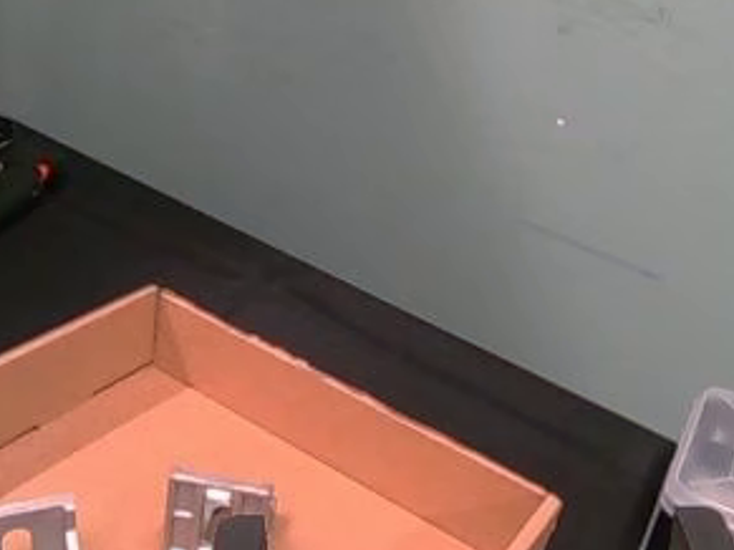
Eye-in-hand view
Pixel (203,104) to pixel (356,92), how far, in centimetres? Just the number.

18.3

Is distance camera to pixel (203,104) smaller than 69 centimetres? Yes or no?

No.

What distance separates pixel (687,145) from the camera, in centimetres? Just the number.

69.7

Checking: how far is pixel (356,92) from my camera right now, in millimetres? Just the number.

842

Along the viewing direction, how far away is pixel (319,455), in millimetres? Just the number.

421

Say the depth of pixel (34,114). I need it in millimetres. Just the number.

1098

